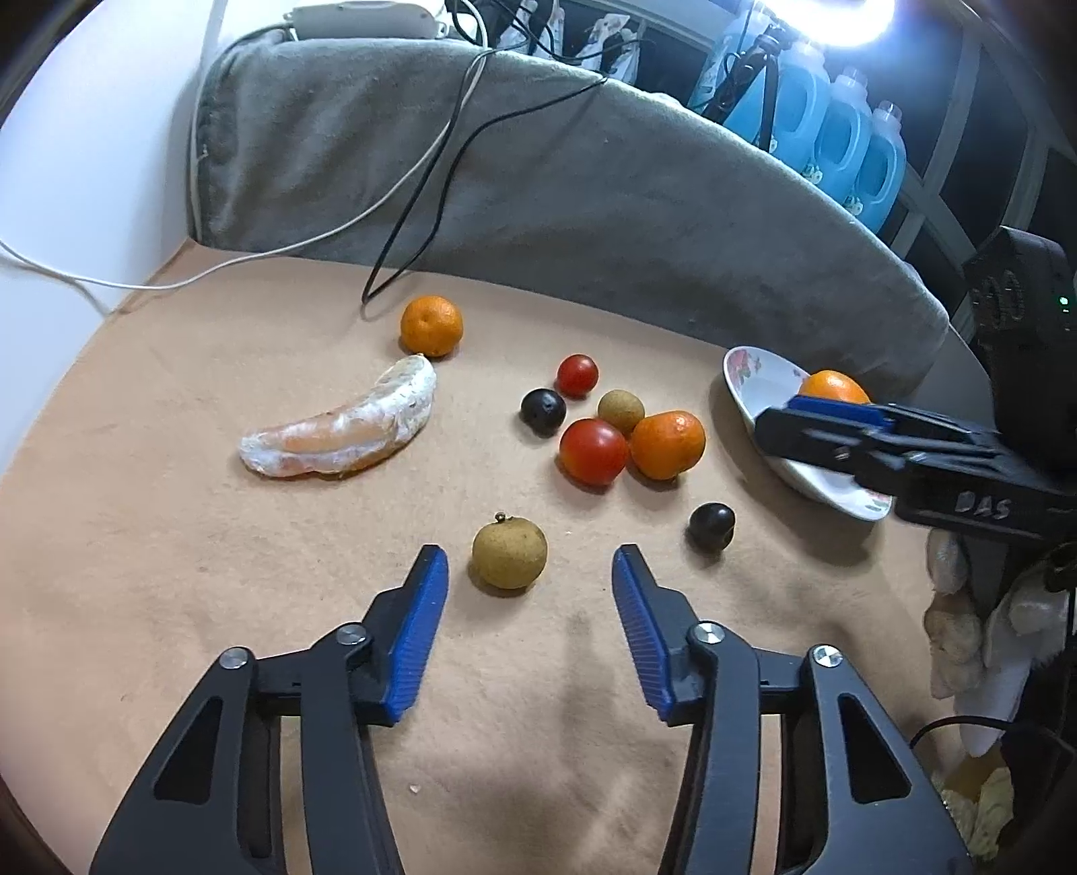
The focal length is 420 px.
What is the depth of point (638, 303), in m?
0.332
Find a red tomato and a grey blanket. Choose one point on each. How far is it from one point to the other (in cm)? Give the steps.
Red tomato: at (592, 457), depth ~ 18.5 cm
Grey blanket: at (611, 198), depth ~ 26.3 cm
Offset in the image plane ~ 19.0 cm
Depth offset = 26.3 - 18.5 = 7.8 cm
Total distance = sqrt(offset in the image plane**2 + depth offset**2) = sqrt(19.0**2 + 7.8**2) = 20.5 cm
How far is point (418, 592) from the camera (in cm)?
9.3
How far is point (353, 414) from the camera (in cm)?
15.9
